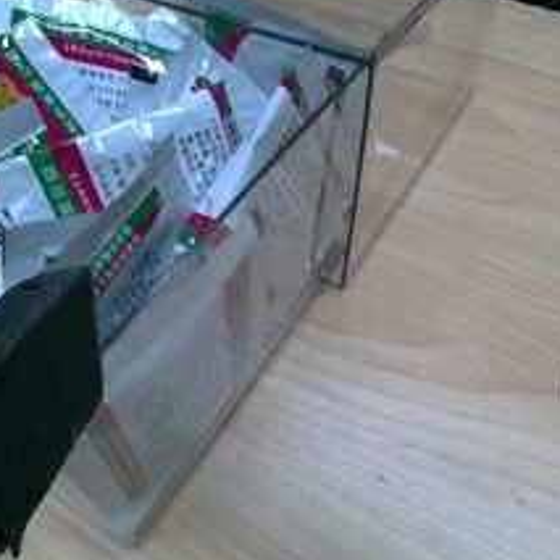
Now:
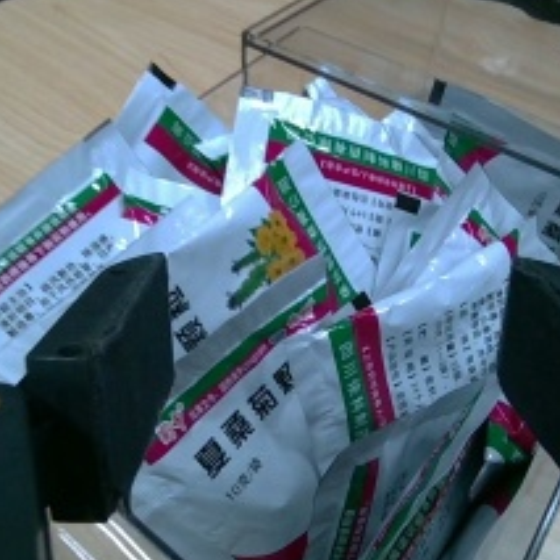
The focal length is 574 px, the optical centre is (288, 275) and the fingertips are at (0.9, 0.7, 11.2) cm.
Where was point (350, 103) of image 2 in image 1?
[103, 0]
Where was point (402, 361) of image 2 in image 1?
[116, 190]
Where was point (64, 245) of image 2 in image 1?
out of view
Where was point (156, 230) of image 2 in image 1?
out of view
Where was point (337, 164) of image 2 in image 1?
[81, 47]
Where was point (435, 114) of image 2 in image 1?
[188, 5]
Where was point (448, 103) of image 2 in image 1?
out of view
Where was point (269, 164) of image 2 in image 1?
out of view
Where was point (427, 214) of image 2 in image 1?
[160, 81]
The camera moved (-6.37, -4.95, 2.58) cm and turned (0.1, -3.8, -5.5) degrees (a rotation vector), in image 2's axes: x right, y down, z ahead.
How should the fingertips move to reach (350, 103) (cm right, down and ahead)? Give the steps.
Match in image 1: (103, 0)
Lens distortion: small
Without the rotation = (103, 0) rotated by (-0.1, 3.8, 5.5) degrees = (171, -8)
Shift in x = 171 - 350 = -179 px
Pixels from centre = 171 - 288 = -117 px
Depth = (focal length * move right - pixels from centre * move ahead) / shift = (574 * (-6.37) - (-117) * 2.58) / (-179) = (-3656.38 - (-301.86)) / (-179) = -3354.52 / (-179) = 18.7 cm
Right of the camera = (x - centre x) * depth / focal length = (350 - 288) * 18.7 / 574 = 2.0 cm
Down from the camera = (y - centre y) * depth / focal length = (103 - 275) * 18.7 / 574 = -5.6 cm
Offset = (right, down, depth) - fingertips = (2.0, -5.6, 18.7) - (0.9, 0.7, 11.2) = (1.1, -6.3, 7.5) cm
Between the fingers? no
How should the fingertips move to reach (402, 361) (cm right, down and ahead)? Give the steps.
Match in image 1: (116, 190)
Lens distortion: small
Without the rotation = (116, 190) rotated by (-0.1, 3.8, 5.5) degrees = (165, 178)
Shift in x = 165 - 402 = -237 px
Pixels from centre = 165 - 288 = -123 px
Depth = (focal length * move right - pixels from centre * move ahead) / shift = (574 * (-6.37) - (-123) * 2.58) / (-237) = (-3656.38 - (-317.34)) / (-237) = -3339.04 / (-237) = 14.1 cm
Right of the camera = (x - centre x) * depth / focal length = (402 - 288) * 14.1 / 574 = 2.8 cm
Down from the camera = (y - centre y) * depth / focal length = (361 - 275) * 14.1 / 574 = 2.1 cm
Offset = (right, down, depth) - fingertips = (2.8, 2.1, 14.1) - (0.9, 0.7, 11.2) = (1.9, 1.4, 2.9) cm
Between the fingers? no
